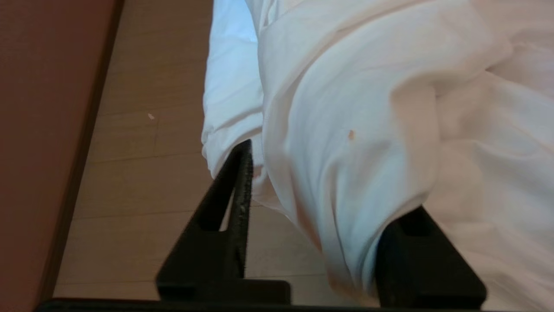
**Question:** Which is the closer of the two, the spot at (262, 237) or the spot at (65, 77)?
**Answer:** the spot at (262, 237)

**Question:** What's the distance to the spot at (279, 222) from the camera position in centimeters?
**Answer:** 81.0 cm

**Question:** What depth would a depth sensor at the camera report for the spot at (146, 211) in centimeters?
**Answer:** 88.8 cm

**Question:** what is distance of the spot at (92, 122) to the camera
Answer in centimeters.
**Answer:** 104.2 cm

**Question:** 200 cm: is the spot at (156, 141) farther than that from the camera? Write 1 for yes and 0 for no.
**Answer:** 0

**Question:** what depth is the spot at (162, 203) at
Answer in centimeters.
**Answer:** 88.9 cm

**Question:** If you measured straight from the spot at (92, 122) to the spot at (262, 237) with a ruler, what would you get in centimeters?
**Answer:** 77.8 cm

